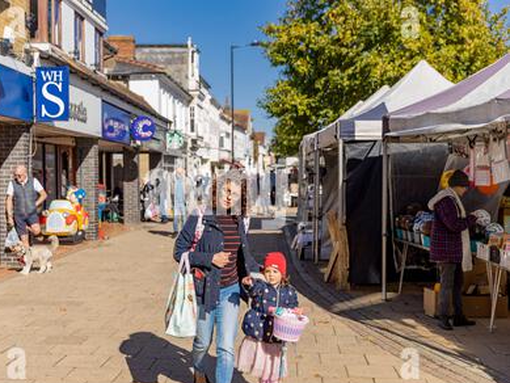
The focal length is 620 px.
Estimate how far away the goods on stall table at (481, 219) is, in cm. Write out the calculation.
Edge pixels: (472, 214), (490, 214)
Real span: about 20.8 cm
Span in pixels = 490 - 472 = 18 px
Distance = focal length * real span / span in pixels = 620 * 20.8 / 18 = 716.4 cm
